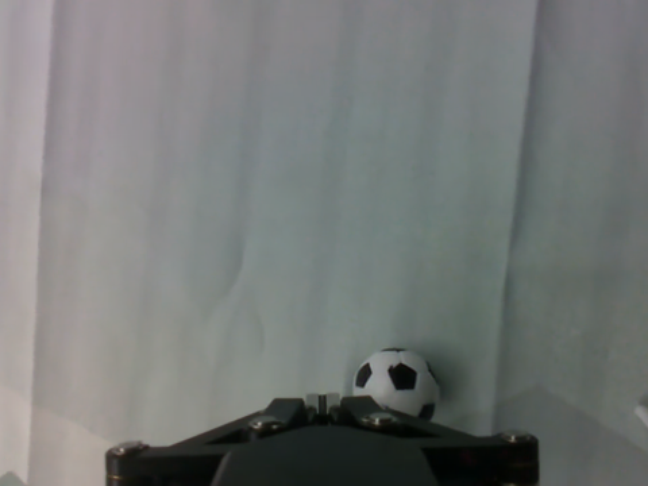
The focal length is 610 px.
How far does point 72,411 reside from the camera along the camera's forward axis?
0.293 meters

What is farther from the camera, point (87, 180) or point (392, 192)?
point (87, 180)

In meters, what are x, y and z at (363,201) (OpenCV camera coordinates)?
(0.017, -0.018, 0.264)

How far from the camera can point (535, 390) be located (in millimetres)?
256

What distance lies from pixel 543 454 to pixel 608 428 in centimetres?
2.8

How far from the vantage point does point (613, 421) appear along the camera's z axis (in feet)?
0.825

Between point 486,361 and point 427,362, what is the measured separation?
25 millimetres

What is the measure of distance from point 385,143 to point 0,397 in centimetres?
22.0

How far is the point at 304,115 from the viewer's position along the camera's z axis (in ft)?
0.875

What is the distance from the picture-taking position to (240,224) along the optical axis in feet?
0.900

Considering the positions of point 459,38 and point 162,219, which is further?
point 162,219

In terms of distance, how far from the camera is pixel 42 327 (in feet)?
0.961

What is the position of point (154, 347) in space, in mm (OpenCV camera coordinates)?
(-78, 48, 284)

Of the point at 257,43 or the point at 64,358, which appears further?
the point at 64,358

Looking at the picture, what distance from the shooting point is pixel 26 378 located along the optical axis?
11.64 inches

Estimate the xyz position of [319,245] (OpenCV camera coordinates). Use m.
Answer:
(-0.002, 0.001, 0.269)

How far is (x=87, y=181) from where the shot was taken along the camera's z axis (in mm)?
285

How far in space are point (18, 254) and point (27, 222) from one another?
0.053ft

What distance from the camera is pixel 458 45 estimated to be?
0.834ft

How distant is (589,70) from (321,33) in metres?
0.112

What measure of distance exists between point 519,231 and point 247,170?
12.0 centimetres
